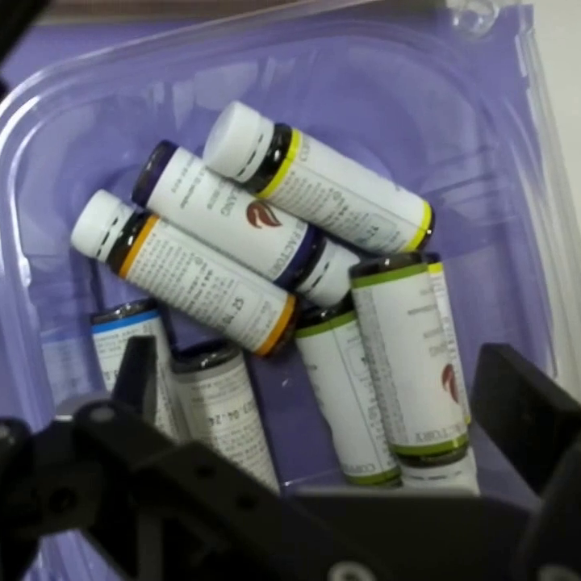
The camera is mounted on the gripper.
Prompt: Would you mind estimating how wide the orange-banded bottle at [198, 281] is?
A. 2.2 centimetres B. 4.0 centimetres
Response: A

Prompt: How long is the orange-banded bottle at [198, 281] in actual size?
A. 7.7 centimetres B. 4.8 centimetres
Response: A

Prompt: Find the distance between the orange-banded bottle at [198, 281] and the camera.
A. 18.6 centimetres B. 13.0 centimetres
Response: A

